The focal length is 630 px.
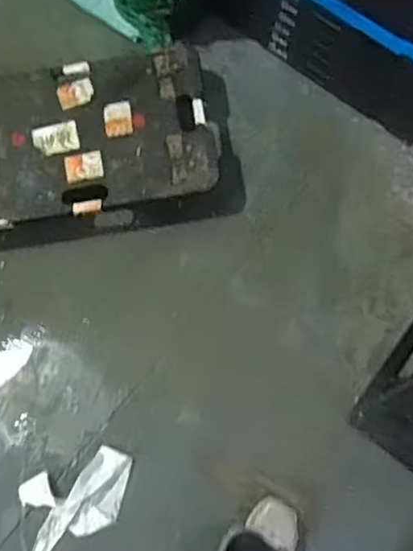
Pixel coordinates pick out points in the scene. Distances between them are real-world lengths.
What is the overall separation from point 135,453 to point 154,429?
0.06m

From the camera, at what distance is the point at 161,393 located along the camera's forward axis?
1.31 metres

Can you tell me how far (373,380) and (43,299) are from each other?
744 mm

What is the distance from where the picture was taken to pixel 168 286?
53.88 inches

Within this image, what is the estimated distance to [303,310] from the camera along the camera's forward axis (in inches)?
50.40

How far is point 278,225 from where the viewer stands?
1.41 m

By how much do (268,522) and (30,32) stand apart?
1.49m

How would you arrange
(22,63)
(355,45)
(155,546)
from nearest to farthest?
(155,546), (355,45), (22,63)

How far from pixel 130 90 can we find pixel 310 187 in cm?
47.7

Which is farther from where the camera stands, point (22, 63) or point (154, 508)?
point (22, 63)

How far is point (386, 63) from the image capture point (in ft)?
4.47

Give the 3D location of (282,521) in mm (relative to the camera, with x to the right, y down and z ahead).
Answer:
(143, 463, 1211)

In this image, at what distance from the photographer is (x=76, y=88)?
1.43 meters

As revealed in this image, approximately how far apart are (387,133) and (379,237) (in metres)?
0.27

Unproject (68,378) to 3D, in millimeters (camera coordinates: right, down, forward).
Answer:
(-296, 220, 1362)

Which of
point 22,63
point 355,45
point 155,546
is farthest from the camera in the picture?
point 22,63

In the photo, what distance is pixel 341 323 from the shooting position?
136.8cm

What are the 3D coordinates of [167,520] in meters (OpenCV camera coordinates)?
(-0.075, 0.476, 1.249)

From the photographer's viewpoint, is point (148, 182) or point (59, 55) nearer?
point (148, 182)

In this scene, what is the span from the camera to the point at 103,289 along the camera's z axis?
1417 mm

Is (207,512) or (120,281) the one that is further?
(120,281)

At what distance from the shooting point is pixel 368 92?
1419mm

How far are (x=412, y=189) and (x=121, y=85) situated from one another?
2.357 ft
